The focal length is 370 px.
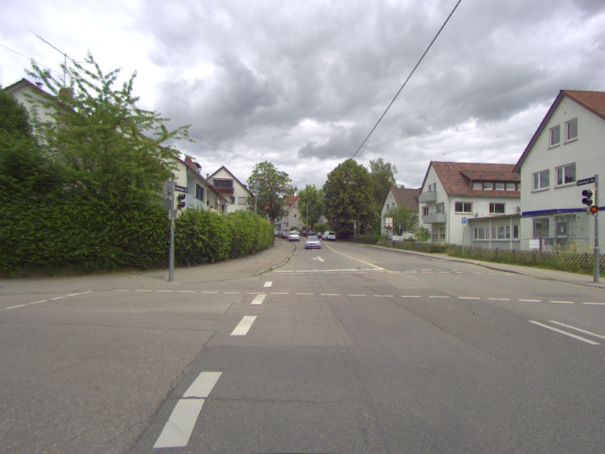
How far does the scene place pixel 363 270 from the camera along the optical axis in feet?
51.2

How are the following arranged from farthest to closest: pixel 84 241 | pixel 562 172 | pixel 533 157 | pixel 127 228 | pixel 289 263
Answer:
pixel 533 157 → pixel 562 172 → pixel 289 263 → pixel 127 228 → pixel 84 241

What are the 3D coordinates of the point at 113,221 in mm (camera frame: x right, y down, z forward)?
(-7522, -217, 14729)

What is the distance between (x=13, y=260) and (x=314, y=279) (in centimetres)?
1082

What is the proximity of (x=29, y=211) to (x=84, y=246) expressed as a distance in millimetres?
2103

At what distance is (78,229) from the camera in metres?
13.9

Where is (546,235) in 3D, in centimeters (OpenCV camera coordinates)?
(1655, 58, 2542)

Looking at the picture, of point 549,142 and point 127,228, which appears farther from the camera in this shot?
point 549,142

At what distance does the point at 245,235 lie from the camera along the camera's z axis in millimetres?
24771

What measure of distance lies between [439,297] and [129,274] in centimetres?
1146

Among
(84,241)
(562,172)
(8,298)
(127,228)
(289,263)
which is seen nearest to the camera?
(8,298)

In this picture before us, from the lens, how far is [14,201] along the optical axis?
13.1m

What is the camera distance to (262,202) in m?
64.3

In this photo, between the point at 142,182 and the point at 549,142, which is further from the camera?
the point at 549,142

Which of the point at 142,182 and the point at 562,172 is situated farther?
the point at 562,172

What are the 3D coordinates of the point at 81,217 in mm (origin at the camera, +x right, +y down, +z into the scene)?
(-8316, -344, 13906)

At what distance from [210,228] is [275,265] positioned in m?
3.77

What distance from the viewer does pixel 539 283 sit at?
11.9m

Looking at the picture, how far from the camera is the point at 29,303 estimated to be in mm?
8495

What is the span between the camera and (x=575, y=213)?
77.2ft

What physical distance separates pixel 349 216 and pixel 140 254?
5768 centimetres

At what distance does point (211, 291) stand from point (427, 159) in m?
44.1

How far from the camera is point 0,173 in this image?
1319cm
